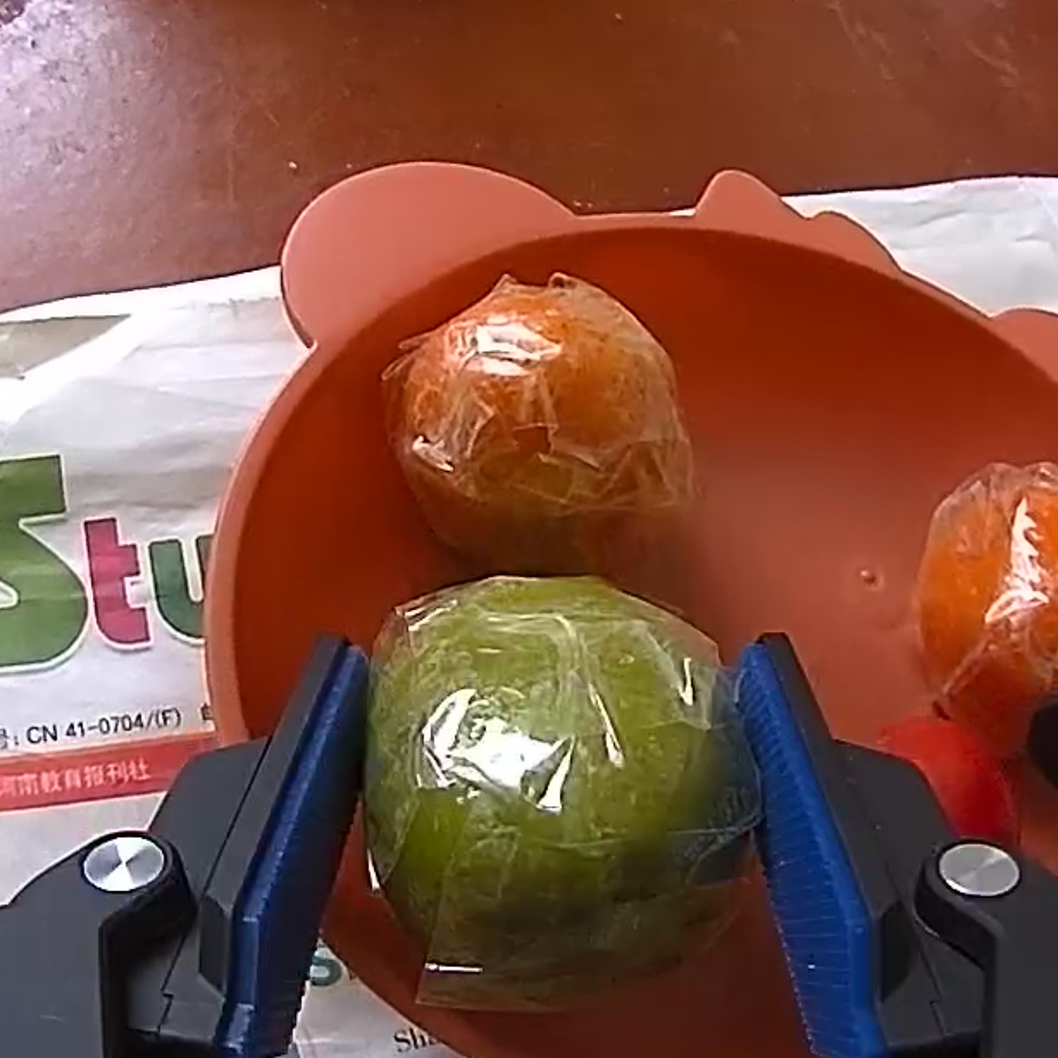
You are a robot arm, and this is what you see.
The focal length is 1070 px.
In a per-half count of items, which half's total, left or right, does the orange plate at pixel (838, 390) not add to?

Left

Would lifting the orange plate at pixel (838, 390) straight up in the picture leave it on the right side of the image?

Yes

